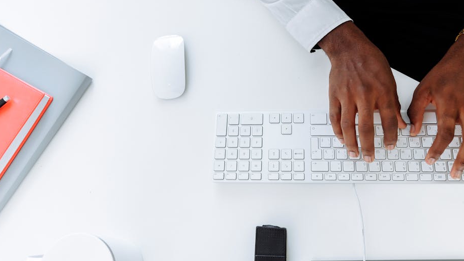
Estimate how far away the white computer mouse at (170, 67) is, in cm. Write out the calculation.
Opposite edges: (167, 35), (170, 100)
True span ≈ 11.8 cm
Apparent span = √((170 - 167)² + (100 - 35)²) = 65 px
Focal length ≈ 420 px
Distance from the camera = focal length × true span / apparent span = 420 × 11.8 / 65 = 76.2 cm
